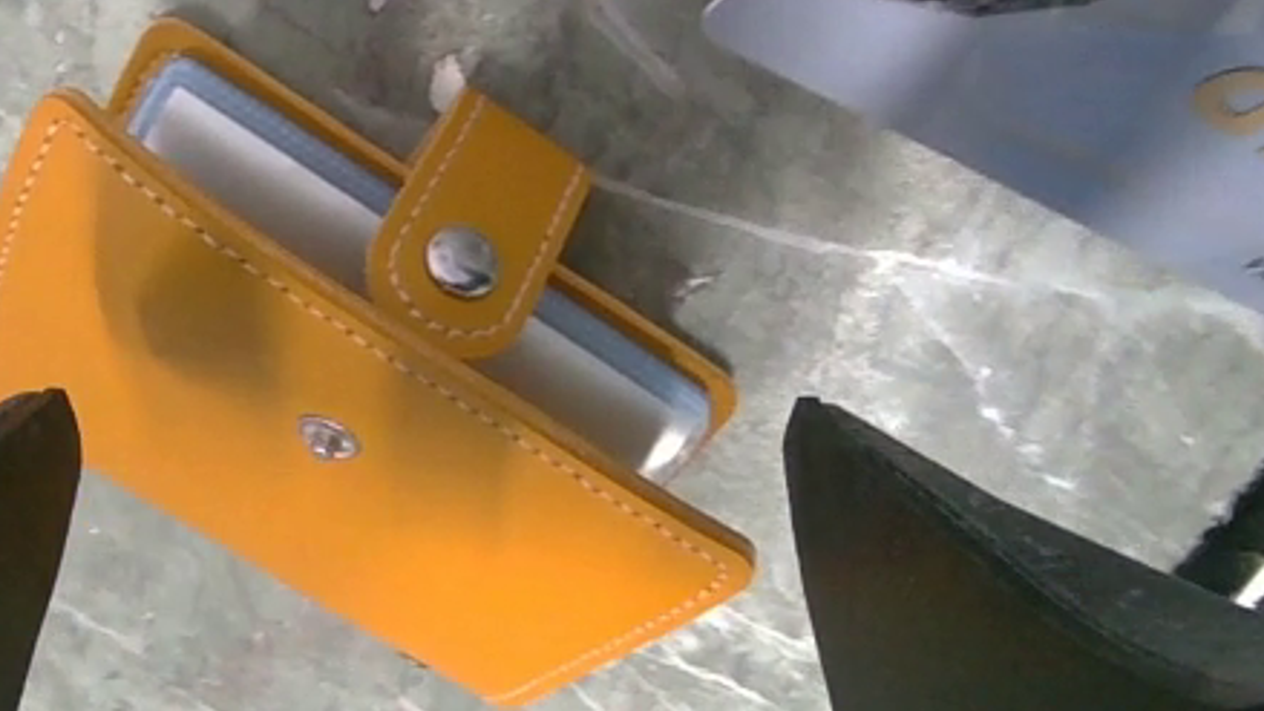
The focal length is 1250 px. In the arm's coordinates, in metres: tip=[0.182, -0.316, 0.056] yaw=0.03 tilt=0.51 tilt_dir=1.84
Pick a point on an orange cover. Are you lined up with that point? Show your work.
Orange cover: at (511, 556)
Going straight down, the gripper lands at: (428, 417)
Error right in the picture ≈ 0.010 m
Error up in the picture ≈ -0.025 m
Picture right, in the arm's axes = (cos(yaw), sin(yaw)) = (cos(0.03), sin(0.03)) = (1.000, 0.030)
Picture up, in the arm's axes = (-sin(yaw), cos(yaw)) = (-0.030, 1.000)
Move = error right × picture right + error up × picture up = 0.010 × (1.000, 0.030) + (-0.025) × (-0.030, 1.000) = (0.011, -0.025) m
Goal = tip + move = (0.182, -0.316) + (0.011, -0.025) = (0.193, -0.341) m
Length of the move = √(0.011² + (-0.025)²) = 0.027 m
Lined up (within 0.02 m)? 0.027 ≥ 0.02, so no
